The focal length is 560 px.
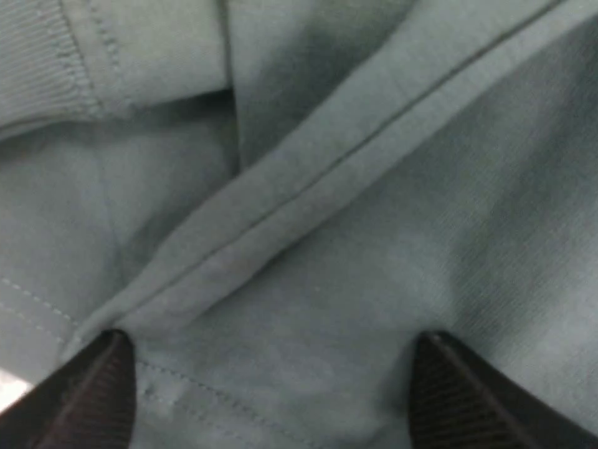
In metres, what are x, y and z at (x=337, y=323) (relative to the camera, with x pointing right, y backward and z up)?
(0.008, -0.114, -0.020)

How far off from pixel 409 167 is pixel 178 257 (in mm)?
45

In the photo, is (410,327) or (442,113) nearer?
(442,113)

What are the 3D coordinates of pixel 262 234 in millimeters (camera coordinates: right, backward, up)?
(-6, -97, -2)

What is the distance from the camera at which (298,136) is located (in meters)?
0.093

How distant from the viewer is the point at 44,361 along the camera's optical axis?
0.392 ft

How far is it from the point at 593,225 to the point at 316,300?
2.04 inches

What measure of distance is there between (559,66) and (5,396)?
13.0 cm

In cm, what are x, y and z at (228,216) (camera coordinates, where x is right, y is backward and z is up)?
(-1.2, -9.7, 0.1)

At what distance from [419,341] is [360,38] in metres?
0.060

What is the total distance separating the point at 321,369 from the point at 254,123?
5.3cm

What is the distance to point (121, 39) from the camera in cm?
8.5

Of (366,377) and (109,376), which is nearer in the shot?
(109,376)

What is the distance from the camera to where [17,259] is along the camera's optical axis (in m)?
0.110

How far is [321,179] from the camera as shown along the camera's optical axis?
9.3 cm

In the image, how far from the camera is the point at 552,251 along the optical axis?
107mm

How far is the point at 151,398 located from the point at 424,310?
5.9cm

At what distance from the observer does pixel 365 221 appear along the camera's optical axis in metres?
0.107

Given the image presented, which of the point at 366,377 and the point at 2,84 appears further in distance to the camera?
the point at 366,377

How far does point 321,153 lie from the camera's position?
92 mm

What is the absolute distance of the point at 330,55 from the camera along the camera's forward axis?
0.310ft
